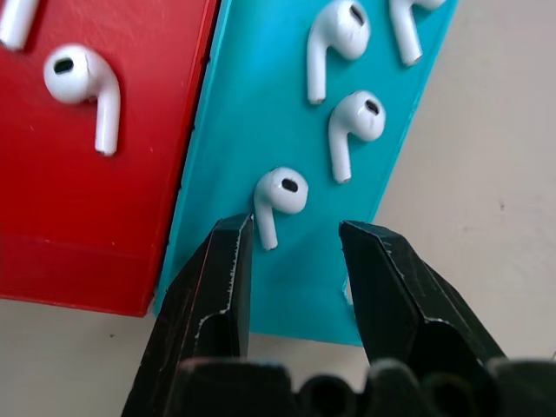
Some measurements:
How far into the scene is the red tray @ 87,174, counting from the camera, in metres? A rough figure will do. 0.10 m or so.
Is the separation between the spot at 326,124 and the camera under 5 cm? no
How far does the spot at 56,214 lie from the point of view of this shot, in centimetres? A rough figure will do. Estimated at 10 cm.
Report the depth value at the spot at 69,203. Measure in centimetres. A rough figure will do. Somewhere near 10 cm.
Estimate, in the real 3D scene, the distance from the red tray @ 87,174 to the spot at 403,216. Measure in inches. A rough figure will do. Estimated: 4 in.
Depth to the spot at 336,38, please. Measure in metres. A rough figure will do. It's about 0.10 m away.
